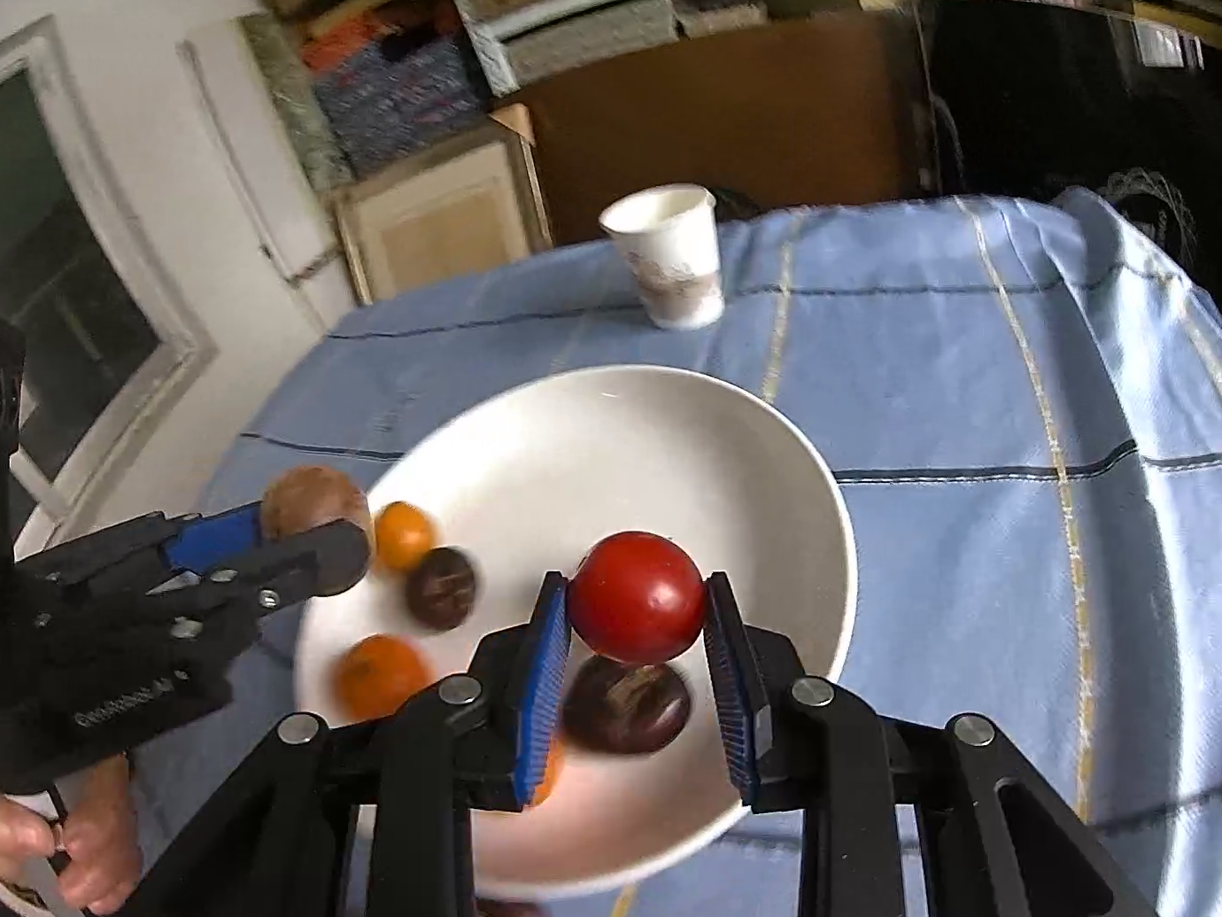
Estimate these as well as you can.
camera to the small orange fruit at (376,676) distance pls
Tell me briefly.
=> I'd say 186 millimeters.
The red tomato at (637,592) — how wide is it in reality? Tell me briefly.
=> Just about 30 millimeters.
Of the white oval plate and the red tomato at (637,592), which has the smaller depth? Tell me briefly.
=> The closer one is the red tomato.
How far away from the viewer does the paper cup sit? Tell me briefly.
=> 311 millimeters from the camera.
